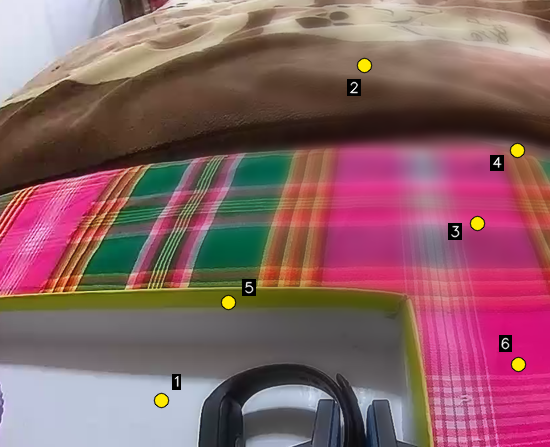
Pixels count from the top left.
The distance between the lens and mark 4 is 48.3 centimetres.
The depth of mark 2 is 61.0 centimetres.
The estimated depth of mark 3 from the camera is 20.5 centimetres.
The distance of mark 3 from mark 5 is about 14.2 centimetres.
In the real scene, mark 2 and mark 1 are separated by 59.0 centimetres, point to point.
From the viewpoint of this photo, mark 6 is 13.7 centimetres away.
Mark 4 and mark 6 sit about 44.4 centimetres from each other.
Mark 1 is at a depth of 15.3 centimetres.
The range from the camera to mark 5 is 15.3 centimetres.
